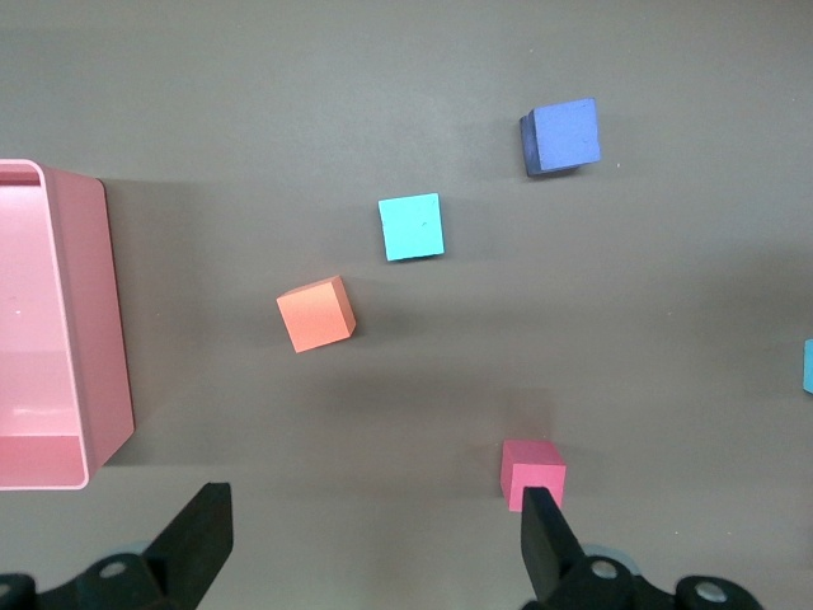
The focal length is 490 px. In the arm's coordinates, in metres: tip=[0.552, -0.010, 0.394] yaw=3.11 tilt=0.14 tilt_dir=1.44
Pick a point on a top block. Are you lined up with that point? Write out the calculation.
Top block: pixel (560, 132)
Spot straight below the gripper: (405, 285)
Gap right in the picture ≈ 0.152 m
Gap up in the picture ≈ 0.155 m
Picture right, in the arm's axes = (cos(yaw), sin(yaw)) = (cos(3.11), sin(3.11)) = (-1.000, 0.032)
Picture up, in the arm's axes = (-sin(yaw), cos(yaw)) = (-0.032, -1.000)
Move = gap right × picture right + gap up × picture up = 0.152 × (-1.000, 0.032) + 0.155 × (-0.032, -1.000) = (-0.157, -0.150) m
Goal = tip + move = (0.552, -0.010) + (-0.157, -0.150) = (0.395, -0.160) m
Length of the move = √((-0.157)² + (-0.150)²) = 0.217 m
Lined up (within 0.02 m)? 0.217 ≥ 0.02, so no
